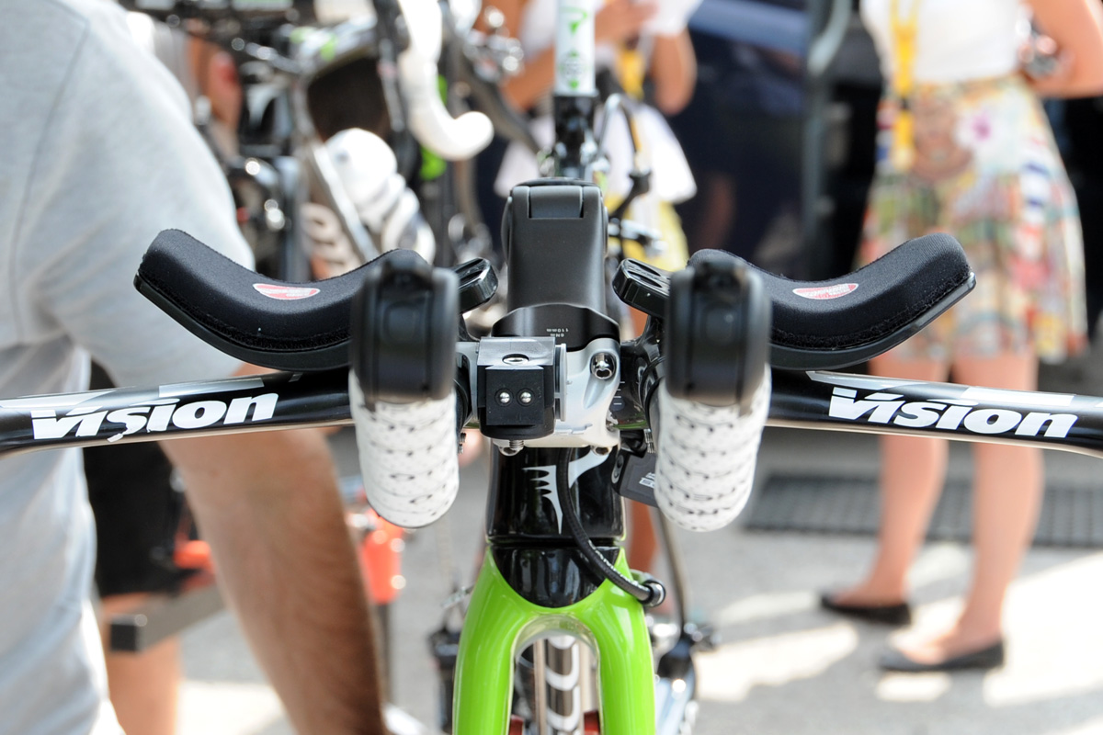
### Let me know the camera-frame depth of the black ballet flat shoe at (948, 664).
2.53 m.

